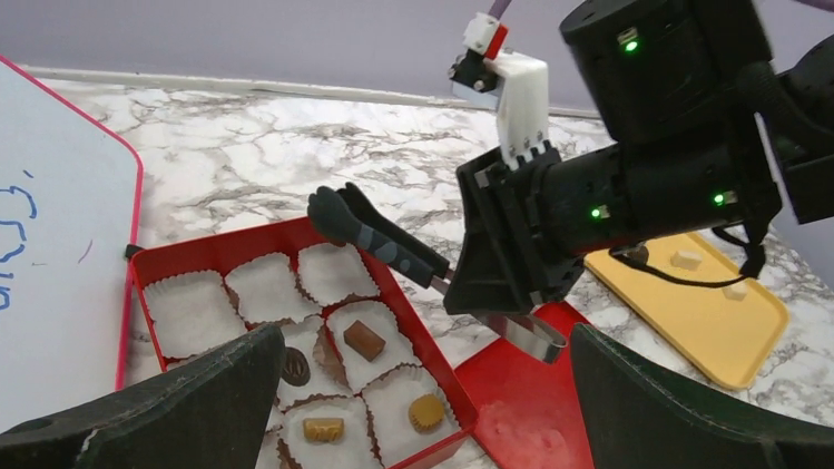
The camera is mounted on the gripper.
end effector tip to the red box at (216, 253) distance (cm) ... 35.4
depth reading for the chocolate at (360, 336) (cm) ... 44.2
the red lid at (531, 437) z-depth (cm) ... 44.5
